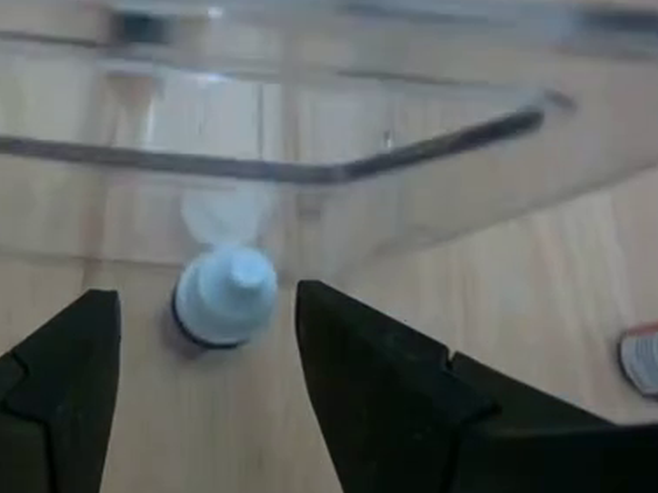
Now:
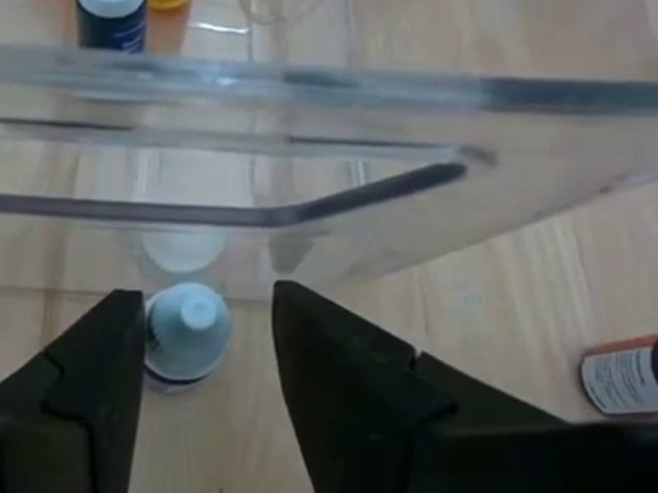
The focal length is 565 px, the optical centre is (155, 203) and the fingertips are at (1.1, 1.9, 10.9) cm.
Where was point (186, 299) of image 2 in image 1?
[235, 257]
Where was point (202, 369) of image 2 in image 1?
[245, 333]
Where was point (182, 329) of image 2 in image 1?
[231, 287]
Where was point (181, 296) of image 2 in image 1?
[228, 255]
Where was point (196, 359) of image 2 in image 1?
[241, 321]
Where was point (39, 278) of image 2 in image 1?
[77, 245]
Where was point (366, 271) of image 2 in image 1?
[403, 246]
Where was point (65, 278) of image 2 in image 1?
[104, 245]
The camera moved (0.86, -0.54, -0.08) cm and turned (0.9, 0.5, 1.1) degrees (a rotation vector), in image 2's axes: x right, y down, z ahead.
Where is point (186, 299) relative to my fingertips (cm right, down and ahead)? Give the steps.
In image 1: (235, 257)
Lens distortion: small
Without the rotation = (235, 257) rotated by (-0.9, -0.5, -1.1) degrees = (231, 264)
Disparity in x = 231 - 186 = 45 px
Pixels from centre = 231 - 155 = 76 px
Depth = (focal length * move right - pixels from centre * move ahead) / disparity = (565 * 0.86 - 76 * (-0.08)) / 45 = (485.9 - (-6.08)) / 45 = 491.98 / 45 = 10.9 cm
Right of the camera = (x - centre x) * depth / focal length = (186 - 155) * 10.9 / 565 = 0.6 cm
Down from the camera = (y - centre y) * depth / focal length = (299 - 203) * 10.9 / 565 = 1.9 cm
From the fingertips = (right, down, depth) - fingertips = (0.6, 1.9, 10.9) - (1.1, 1.9, 10.9) = (-0.5, 0.0, 0.0) cm
Would closing now pinch that exact spot? yes
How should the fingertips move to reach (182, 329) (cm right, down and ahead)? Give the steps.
In image 1: (231, 287)
Lens distortion: small
Without the rotation = (231, 287) rotated by (-0.9, -0.5, -1.1) degrees = (228, 295)
Disparity in x = 228 - 182 = 46 px
Pixels from centre = 228 - 155 = 73 px
Depth = (focal length * move right - pixels from centre * move ahead) / disparity = (565 * 0.86 - 73 * (-0.08)) / 46 = (485.9 - (-5.84)) / 46 = 491.74 / 46 = 10.7 cm
Right of the camera = (x - centre x) * depth / focal length = (182 - 155) * 10.7 / 565 = 0.5 cm
Down from the camera = (y - centre y) * depth / focal length = (329 - 203) * 10.7 / 565 = 2.4 cm
From the fingertips = (right, down, depth) - fingertips = (0.5, 2.4, 10.7) - (1.1, 1.9, 10.9) = (-0.6, 0.5, -0.2) cm
Would closing now pinch that exact spot? yes
